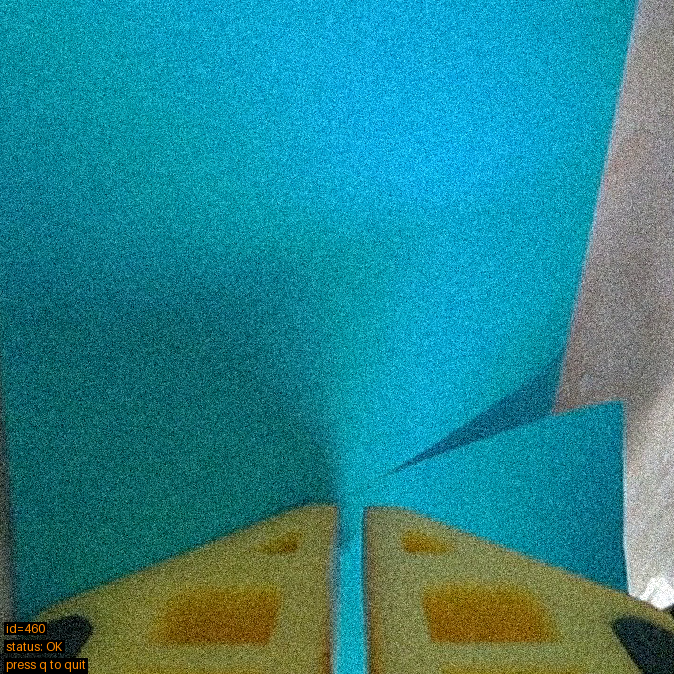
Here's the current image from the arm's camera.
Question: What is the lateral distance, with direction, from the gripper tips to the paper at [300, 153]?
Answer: left by 0.005 metres

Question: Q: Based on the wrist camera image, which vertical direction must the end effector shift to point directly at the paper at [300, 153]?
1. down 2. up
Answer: 2

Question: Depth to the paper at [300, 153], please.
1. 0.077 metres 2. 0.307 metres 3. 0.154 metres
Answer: 1

